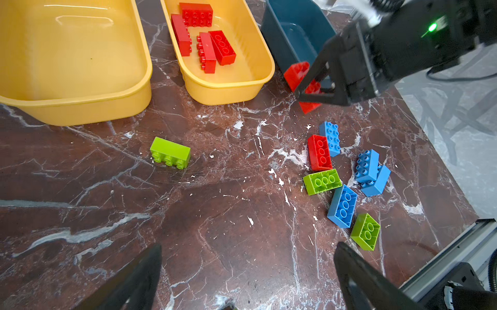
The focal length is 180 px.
[request] Compare the green lego at x=171, y=153 with the green brick at x=323, y=181: which one is closer to the camera? Reply in plain English.
[reply] From the camera's viewpoint, the closer of the green lego at x=171, y=153 and the green brick at x=323, y=181 is the green lego.
[request] Whats the length of the blue brick at x=342, y=206
Give it in inches. Roughly is fine. Reply in plain English.
[reply] At full length, the blue brick at x=342, y=206 measures close to 3 inches.
[request] is the blue brick at x=342, y=206 thinner than 0.88 inches across
Return a boolean.
[reply] False
[request] How much distance separates the camera from the blue brick at x=342, y=206 (inches)? Roughly is fine. Reply in plain English.
[reply] The depth of the blue brick at x=342, y=206 is 12 inches.
